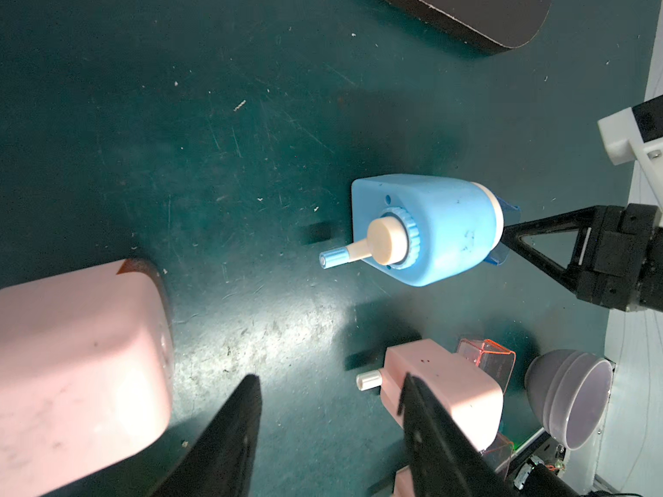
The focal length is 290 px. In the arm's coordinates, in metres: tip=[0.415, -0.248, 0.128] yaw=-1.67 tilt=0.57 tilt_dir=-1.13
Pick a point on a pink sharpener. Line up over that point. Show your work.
Pink sharpener: pixel (33, 383)
Spot straight below the gripper: (250, 284)
Offset right in the image ≈ -0.082 m
Offset up in the image ≈ 0.009 m (as if seen from straight overhead; perspective puts the point's pixel below the landing spot)
Image right, in the arm's axes = (cos(yaw), sin(yaw)) = (cos(-1.67), sin(-1.67)) = (-0.099, -0.995)
Image up, in the arm's axes = (-sin(yaw), cos(yaw)) = (0.995, -0.099)
Move = offset right × image right + offset up × image up = -0.082 × (-0.099, -0.995) + 0.009 × (0.995, -0.099) = (0.017, 0.081) m
Target = tip + move = (0.415, -0.248) + (0.017, 0.081) = (0.432, -0.167) m
Distance to move = √(0.017² + 0.081²) = 0.083 m
Lined up before the move (within 0.02 m)? 0.083 ≥ 0.02, so no
